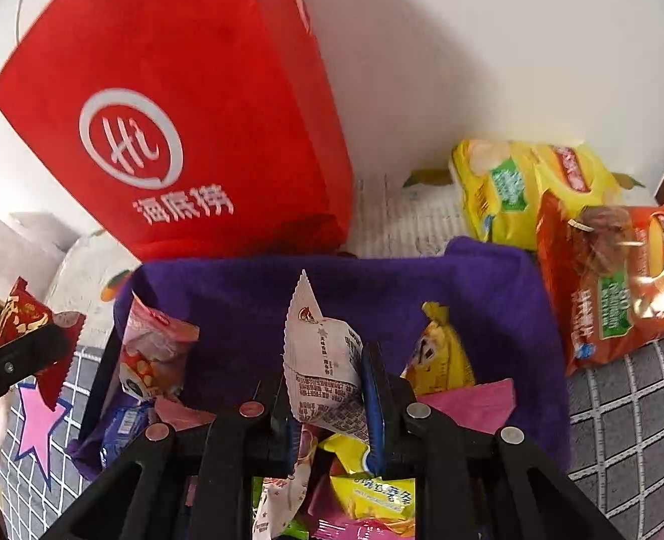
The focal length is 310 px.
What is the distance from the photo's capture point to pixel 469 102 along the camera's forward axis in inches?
9.16

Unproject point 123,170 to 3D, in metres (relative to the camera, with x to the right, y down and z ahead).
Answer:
(-0.145, -0.070, 0.172)

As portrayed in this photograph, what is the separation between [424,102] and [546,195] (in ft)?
0.441

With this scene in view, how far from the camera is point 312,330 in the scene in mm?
105

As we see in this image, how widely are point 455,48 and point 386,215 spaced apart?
0.166 m

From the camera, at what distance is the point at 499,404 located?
11.3 cm

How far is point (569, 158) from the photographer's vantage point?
0.636 feet

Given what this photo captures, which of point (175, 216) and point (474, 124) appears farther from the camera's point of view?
point (474, 124)

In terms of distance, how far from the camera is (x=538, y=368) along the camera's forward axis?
0.135 meters

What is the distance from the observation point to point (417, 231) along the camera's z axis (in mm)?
259

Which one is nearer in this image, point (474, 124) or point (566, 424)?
point (566, 424)

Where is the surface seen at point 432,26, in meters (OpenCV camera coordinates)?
(0.078, -0.192, 0.179)

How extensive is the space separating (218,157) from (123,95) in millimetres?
72

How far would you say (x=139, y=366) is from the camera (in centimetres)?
18.0

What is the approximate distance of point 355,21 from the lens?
0.184m

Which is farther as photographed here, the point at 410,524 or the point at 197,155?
the point at 197,155

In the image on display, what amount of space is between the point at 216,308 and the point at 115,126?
16.0 cm

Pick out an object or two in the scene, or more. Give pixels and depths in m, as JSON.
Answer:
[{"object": "white crinkle-edged snack packet", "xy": [324, 372], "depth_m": 0.092}]
